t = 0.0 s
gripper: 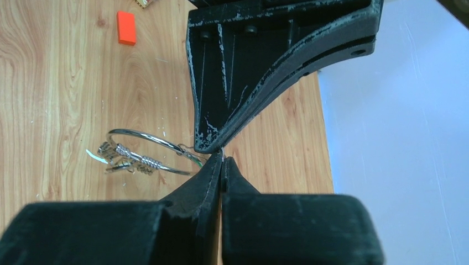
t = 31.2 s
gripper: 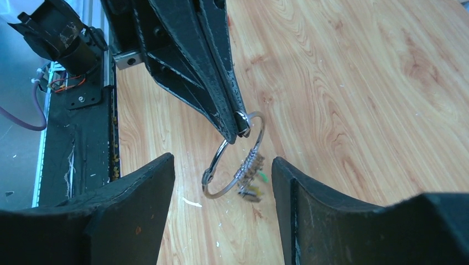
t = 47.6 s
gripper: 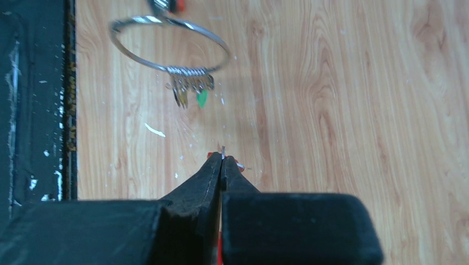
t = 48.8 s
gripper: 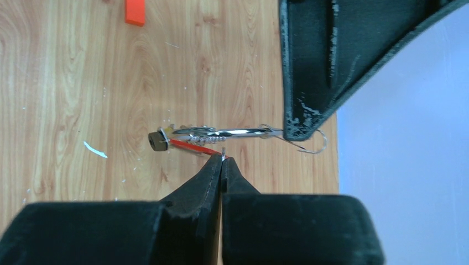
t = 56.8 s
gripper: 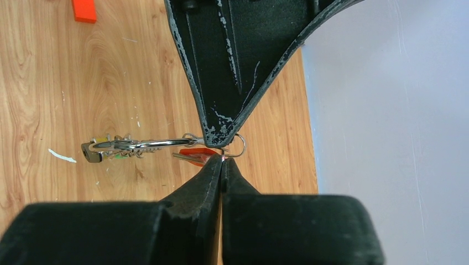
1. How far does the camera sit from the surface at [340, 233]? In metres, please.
0.031
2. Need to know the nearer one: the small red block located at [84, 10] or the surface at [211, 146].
surface at [211, 146]
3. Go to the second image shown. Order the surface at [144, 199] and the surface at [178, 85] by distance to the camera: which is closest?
surface at [144, 199]
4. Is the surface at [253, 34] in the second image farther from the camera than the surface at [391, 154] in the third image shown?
yes
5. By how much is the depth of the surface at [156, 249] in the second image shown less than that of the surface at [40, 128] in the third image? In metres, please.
0.221
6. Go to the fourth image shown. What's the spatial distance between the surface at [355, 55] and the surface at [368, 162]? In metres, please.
0.588
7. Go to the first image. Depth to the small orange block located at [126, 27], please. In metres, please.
0.378
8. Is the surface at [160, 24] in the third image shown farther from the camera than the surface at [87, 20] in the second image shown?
no
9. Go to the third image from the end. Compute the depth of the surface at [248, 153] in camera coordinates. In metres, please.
0.342
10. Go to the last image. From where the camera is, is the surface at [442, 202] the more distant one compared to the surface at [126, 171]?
yes
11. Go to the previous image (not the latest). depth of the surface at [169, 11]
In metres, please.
0.379
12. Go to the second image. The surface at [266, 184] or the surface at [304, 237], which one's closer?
surface at [304, 237]
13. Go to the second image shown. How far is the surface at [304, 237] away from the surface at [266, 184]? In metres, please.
0.289
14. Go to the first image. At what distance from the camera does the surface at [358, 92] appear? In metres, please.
0.643
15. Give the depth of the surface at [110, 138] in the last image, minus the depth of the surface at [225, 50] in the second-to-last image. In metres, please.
-0.107
